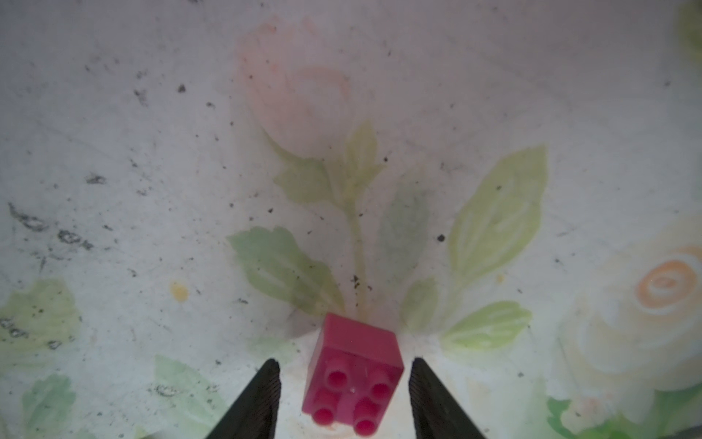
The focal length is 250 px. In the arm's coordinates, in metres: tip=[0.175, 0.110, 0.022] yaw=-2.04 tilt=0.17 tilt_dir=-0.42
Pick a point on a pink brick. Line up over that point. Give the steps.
Pink brick: at (354, 372)
Where the gripper would land: (346, 369)
Gap right in the picture ≈ 0.004 m
Gap up in the picture ≈ 0.005 m
Picture right, in the arm's axes = (cos(yaw), sin(yaw)) = (cos(-2.04), sin(-2.04)) = (-0.452, -0.892)
Picture up, in the arm's axes = (-sin(yaw), cos(yaw)) = (0.892, -0.452)
Move = gap right × picture right + gap up × picture up = 0.004 × (-0.452, -0.892) + 0.005 × (0.892, -0.452) = (0.003, -0.006) m
Target = tip + move = (0.175, 0.110) + (0.003, -0.006) = (0.178, 0.104) m
Distance to move = √(0.003² + (-0.006)²) = 0.007 m
Lined up to begin with (within 0.02 m)? 0.007 < 0.02, so yes
